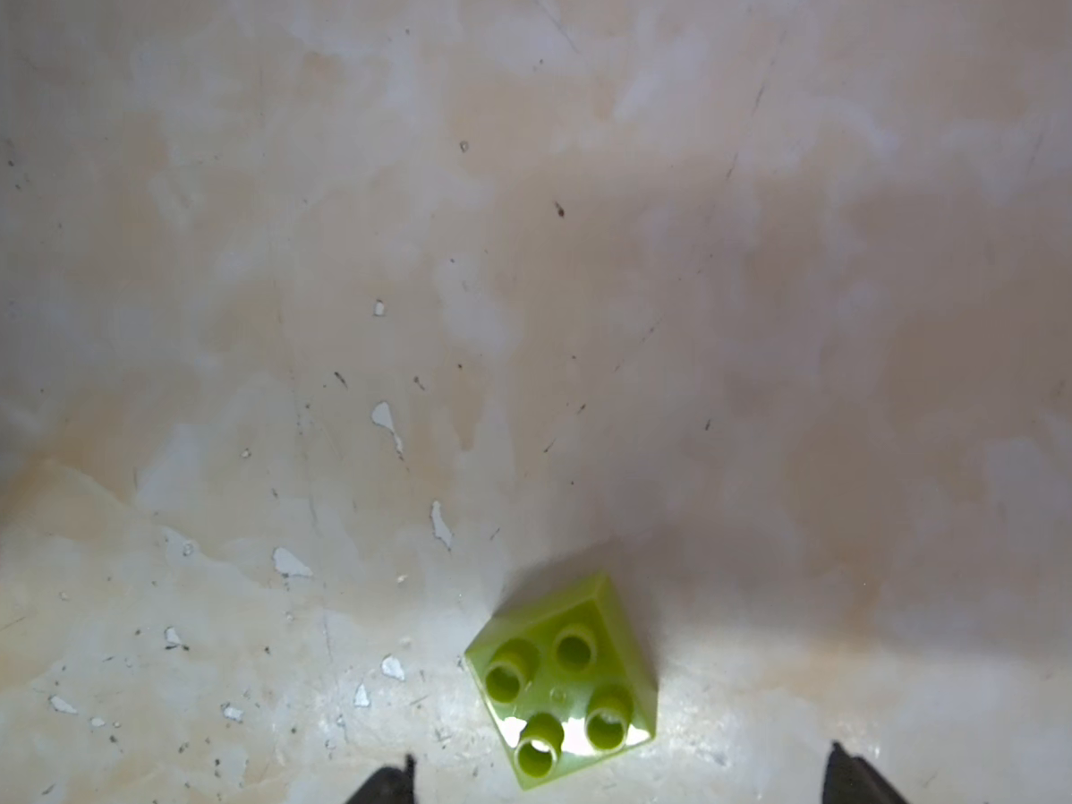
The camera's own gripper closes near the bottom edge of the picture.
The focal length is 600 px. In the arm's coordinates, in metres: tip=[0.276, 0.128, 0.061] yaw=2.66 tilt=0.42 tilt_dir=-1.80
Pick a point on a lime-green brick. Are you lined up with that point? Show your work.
Lime-green brick: pixel (557, 662)
Where the gripper would land: (637, 705)
Offset right in the picture ≈ -0.016 m
Offset up in the picture ≈ 0.010 m
Picture right, in the arm's axes = (cos(yaw), sin(yaw)) = (cos(2.66), sin(2.66)) = (-0.886, 0.463)
Picture up, in the arm's axes = (-sin(yaw), cos(yaw)) = (-0.463, -0.886)
Move = offset right * picture right + offset up * picture up = -0.016 * (-0.886, 0.463) + 0.010 * (-0.463, -0.886) = (0.010, -0.016) m
Target = tip + move = (0.276, 0.128) + (0.010, -0.016) = (0.286, 0.112) m
Distance to move = sqrt(0.010^2 + (-0.016)^2) = 0.019 m
Lined up (within 0.02 m)? 0.019 < 0.02, so yes
